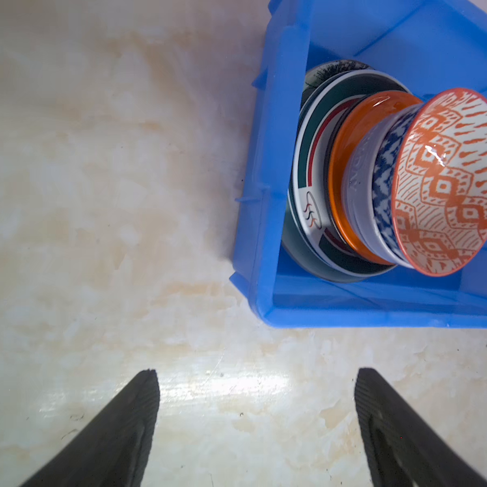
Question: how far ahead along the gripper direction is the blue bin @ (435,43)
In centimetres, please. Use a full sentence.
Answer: The forward distance from the fingertips along the gripper's axis to the blue bin @ (435,43) is 23.1 centimetres.

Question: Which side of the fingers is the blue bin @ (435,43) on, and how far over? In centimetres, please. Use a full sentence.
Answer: Lining my fingers up with the blue bin @ (435,43) takes a sideways move of 17.1 centimetres right.

